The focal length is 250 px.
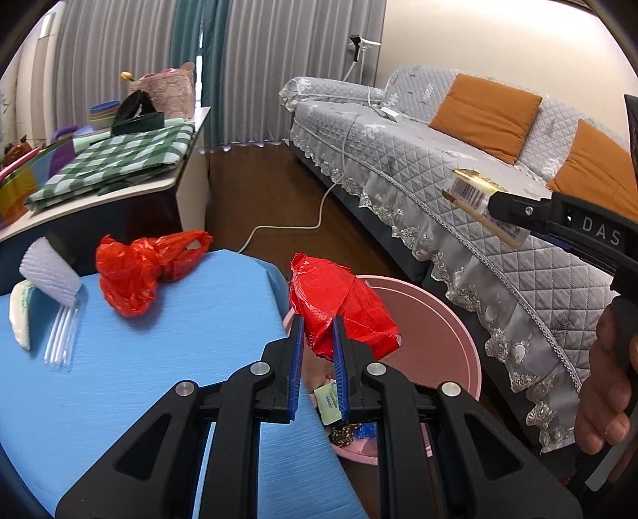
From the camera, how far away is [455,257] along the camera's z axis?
498 mm

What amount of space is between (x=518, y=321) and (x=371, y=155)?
632mm

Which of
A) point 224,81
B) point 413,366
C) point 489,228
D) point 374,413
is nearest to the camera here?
point 374,413

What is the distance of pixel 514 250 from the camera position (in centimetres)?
34.9

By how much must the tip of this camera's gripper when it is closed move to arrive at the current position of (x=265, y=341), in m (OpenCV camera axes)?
(-0.048, 0.038, 0.080)

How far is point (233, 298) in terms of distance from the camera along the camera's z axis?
0.795 feet

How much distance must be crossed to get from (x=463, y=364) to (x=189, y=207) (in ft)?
1.478

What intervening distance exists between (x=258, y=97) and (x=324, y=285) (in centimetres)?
208.3

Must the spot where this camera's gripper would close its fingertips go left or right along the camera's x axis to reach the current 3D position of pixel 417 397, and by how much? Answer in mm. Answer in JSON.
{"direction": "right", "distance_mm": 33}

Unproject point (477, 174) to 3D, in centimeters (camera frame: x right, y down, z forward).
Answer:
(12.4, -6.7, 15.6)

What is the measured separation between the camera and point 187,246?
0.264 m

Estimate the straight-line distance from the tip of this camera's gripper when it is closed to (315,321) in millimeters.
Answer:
12

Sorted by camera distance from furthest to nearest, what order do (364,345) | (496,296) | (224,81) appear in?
(224,81) → (496,296) → (364,345)

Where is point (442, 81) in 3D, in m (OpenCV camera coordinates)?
(0.727, -1.051, 1.023)

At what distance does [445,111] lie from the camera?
0.927m

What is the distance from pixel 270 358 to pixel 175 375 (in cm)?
14.9

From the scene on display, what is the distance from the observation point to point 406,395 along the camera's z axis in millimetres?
62

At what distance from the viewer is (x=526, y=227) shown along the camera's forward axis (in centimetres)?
10.9

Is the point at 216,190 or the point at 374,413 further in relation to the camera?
the point at 216,190

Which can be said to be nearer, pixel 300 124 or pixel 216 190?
pixel 216 190

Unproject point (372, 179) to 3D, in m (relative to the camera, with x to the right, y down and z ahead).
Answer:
(0.170, -0.257, 0.742)

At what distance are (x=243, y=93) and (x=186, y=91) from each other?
1.328m

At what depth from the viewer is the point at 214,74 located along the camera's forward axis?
4.431ft

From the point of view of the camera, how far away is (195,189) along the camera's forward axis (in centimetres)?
42.7

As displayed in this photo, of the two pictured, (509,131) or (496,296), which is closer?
(496,296)

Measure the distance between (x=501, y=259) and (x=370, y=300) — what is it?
0.398 meters

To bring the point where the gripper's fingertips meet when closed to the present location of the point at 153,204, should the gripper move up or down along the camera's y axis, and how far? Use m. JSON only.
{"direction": "up", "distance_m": 0.097}
